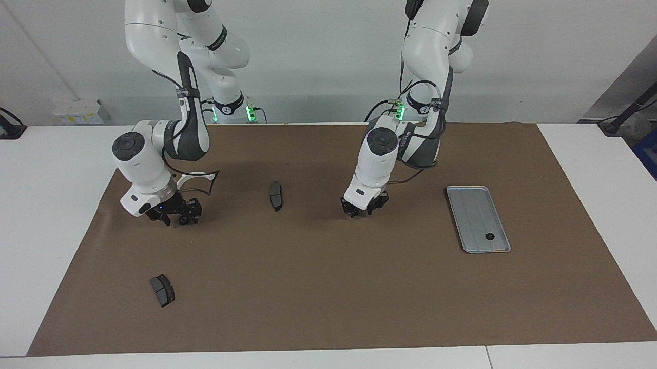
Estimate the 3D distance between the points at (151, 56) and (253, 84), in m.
1.154
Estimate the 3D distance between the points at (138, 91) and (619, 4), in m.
2.564
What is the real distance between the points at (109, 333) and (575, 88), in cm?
257.2
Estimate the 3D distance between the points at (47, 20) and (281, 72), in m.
1.097
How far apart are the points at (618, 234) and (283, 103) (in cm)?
166.4
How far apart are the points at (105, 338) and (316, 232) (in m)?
0.599
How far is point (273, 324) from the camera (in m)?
0.810
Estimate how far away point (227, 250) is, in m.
0.926
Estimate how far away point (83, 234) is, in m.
0.946
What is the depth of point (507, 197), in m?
1.053
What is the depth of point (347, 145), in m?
1.187
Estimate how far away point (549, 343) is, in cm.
80.2
